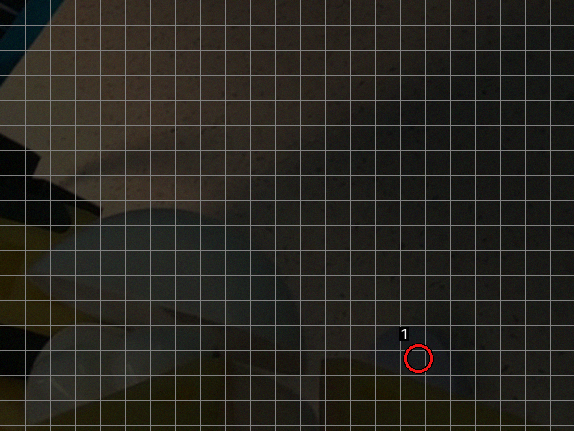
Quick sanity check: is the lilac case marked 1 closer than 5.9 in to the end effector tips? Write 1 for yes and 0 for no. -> 0
